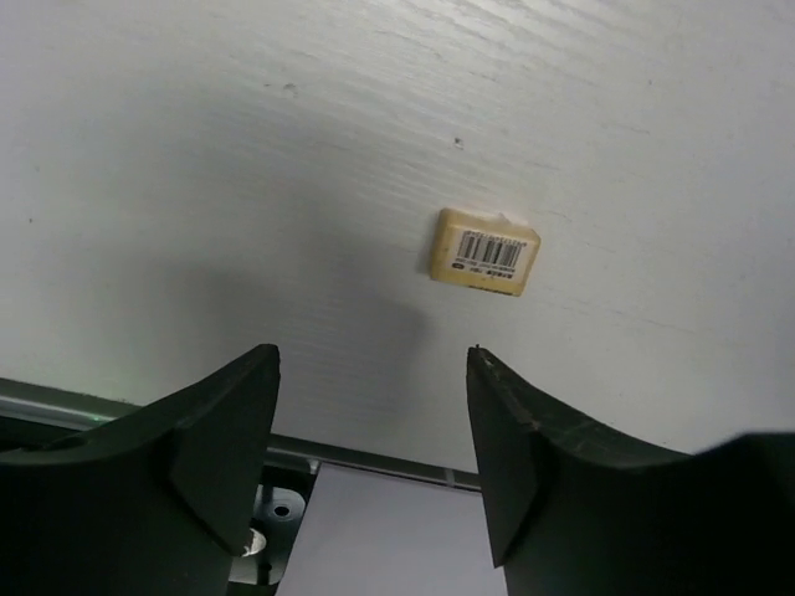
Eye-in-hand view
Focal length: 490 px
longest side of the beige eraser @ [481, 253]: 0.033 metres
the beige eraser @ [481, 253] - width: 0.023 metres
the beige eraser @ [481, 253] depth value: 0.157 metres
